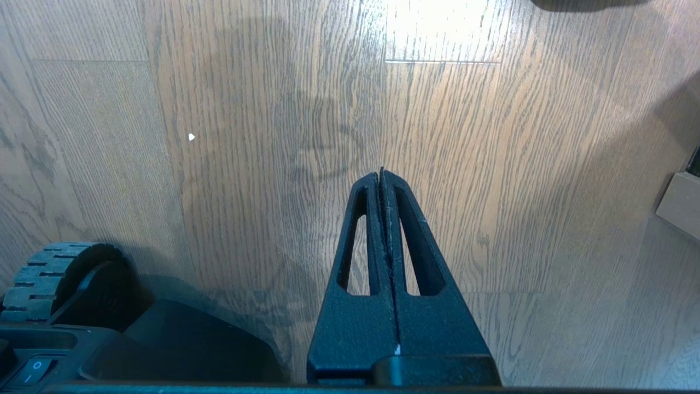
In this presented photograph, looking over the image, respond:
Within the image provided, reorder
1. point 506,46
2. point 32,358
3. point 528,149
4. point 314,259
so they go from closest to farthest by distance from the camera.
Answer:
point 32,358
point 506,46
point 528,149
point 314,259

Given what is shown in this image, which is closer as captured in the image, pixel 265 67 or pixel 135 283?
pixel 265 67

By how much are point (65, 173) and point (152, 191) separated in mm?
105

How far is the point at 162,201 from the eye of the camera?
44.7 centimetres

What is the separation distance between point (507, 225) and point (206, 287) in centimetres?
42.7

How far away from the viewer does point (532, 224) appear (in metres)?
0.461

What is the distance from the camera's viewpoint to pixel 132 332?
387mm

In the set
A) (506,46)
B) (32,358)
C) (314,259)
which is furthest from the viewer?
(314,259)

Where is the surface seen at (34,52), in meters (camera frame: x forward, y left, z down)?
(0.374, 0.338, -0.151)

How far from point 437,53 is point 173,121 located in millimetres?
306

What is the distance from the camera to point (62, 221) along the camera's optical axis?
1.508ft

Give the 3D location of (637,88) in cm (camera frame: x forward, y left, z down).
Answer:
(39.4, -32.3, -12.0)

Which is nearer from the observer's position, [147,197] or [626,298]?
[147,197]

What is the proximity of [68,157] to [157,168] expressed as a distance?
0.107 m

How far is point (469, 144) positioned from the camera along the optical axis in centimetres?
42.0

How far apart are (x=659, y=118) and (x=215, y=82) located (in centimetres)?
51.0

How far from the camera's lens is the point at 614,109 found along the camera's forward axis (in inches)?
15.82

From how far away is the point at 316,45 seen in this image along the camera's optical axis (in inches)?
14.69

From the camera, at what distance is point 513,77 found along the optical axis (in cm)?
39.0

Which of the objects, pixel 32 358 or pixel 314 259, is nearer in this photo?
pixel 32 358

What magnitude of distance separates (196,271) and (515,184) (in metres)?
0.444

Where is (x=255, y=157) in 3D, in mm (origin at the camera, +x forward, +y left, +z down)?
(424, 116, -45)

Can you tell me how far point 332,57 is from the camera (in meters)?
0.378
